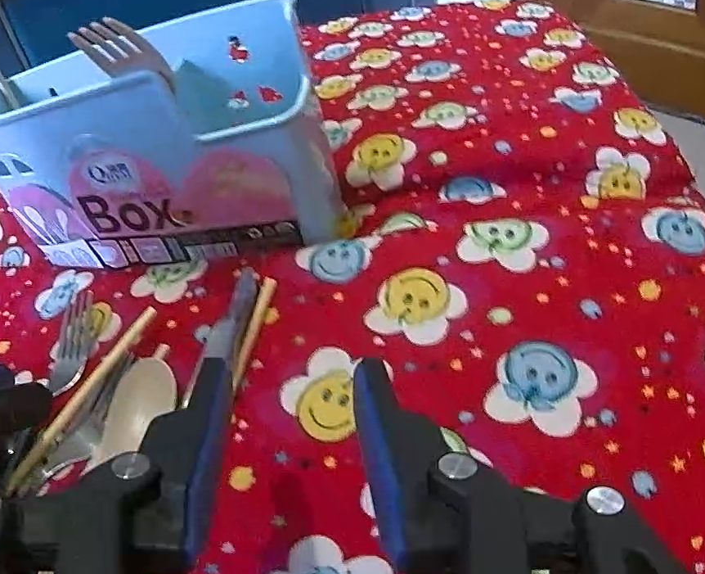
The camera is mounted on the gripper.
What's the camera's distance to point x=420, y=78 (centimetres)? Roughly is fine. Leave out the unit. 34
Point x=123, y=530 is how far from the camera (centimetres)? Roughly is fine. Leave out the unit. 6
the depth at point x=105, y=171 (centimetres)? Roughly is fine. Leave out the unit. 21
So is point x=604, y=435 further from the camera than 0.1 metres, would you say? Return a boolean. true
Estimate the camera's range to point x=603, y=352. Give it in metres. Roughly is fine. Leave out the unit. 0.17
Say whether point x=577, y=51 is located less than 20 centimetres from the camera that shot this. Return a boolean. false
